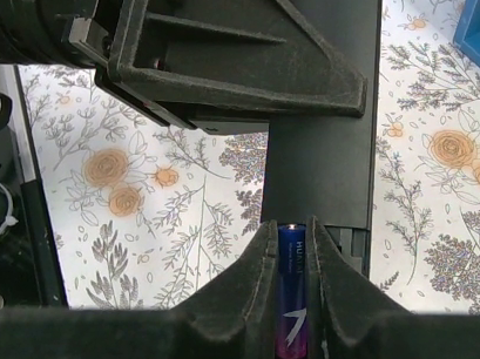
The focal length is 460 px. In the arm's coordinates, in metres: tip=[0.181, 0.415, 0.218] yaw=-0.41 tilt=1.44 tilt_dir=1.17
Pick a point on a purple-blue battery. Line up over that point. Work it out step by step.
Purple-blue battery: at (292, 300)
Spot straight below the gripper: (293, 233)
Gap right in the picture ≈ 0.000 m
Gap up in the picture ≈ -0.023 m
Picture right, in the arm's axes = (cos(yaw), sin(yaw)) = (cos(-0.41), sin(-0.41)) = (0.917, -0.399)
Picture up, in the arm's axes = (-sin(yaw), cos(yaw)) = (0.399, 0.917)
Move = gap right · picture right + gap up · picture up = 0.000 · (0.917, -0.399) + (-0.023) · (0.399, 0.917) = (-0.009, -0.021) m
Goal = tip + move = (0.181, 0.415) + (-0.009, -0.021) = (0.172, 0.394) m
Length of the move = √((-0.009)² + (-0.021)²) = 0.023 m
Lined up already (within 0.02 m)? 0.023 ≥ 0.02, so no
